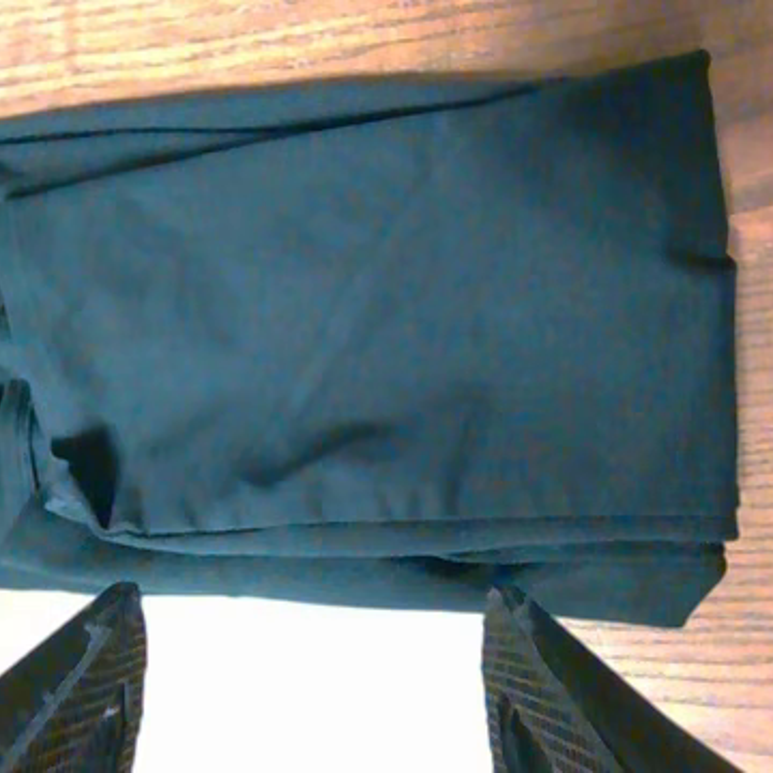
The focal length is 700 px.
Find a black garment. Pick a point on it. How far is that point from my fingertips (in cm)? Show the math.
Where the fingertips would meet: pixel (314, 639), depth ~ 9.5 cm
Black garment: pixel (348, 299), depth ~ 22.8 cm
Forward = object depth - fingertip depth = 22.8 - 9.5 = 13.3 cm
Right of the fingertips ~ 1.1 cm
Down from the fingertips ~ -6.2 cm
Distance = sqrt(forward**2 + right**2 + down**2) = sqrt(13.3**2 + 1.1**2 + (-6.2)**2) = 14.7 cm
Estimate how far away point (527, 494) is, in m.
0.21
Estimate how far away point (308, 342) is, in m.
0.23
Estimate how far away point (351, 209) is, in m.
0.23
